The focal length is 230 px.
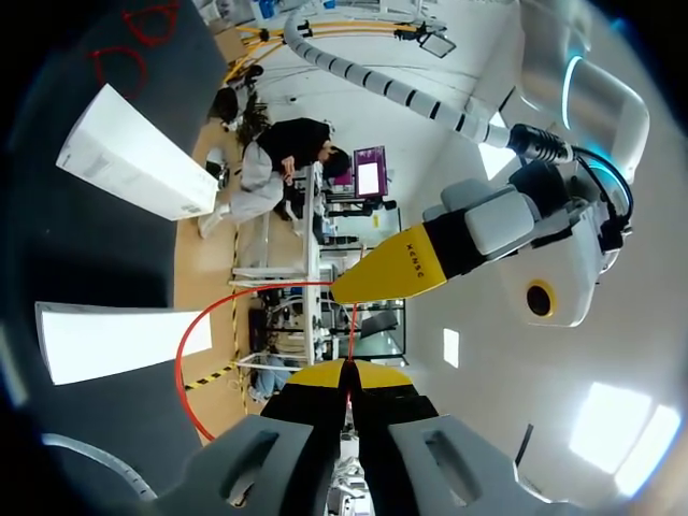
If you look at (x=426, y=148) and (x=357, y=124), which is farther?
(x=426, y=148)

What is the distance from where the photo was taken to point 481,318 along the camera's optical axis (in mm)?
2463

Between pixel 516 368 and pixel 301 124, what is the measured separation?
9.534 ft

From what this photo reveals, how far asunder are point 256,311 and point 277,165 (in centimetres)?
149.3

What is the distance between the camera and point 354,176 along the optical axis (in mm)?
2401

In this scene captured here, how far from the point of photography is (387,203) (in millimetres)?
3415

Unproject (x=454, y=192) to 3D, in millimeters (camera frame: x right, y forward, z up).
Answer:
(51, 98, 34)

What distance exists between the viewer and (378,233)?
226.41 inches

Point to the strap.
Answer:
(180,360)

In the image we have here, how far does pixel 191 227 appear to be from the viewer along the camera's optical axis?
127.3 centimetres

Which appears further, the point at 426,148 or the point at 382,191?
the point at 426,148

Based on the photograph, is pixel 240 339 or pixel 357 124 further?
pixel 357 124

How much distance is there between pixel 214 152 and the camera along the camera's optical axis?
1.435 meters

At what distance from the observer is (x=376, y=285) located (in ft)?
0.315

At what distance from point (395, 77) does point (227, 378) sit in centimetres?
348.2

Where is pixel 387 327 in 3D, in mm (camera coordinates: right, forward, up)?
(328, 1906, -559)

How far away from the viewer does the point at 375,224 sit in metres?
5.760

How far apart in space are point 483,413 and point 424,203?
4202 mm
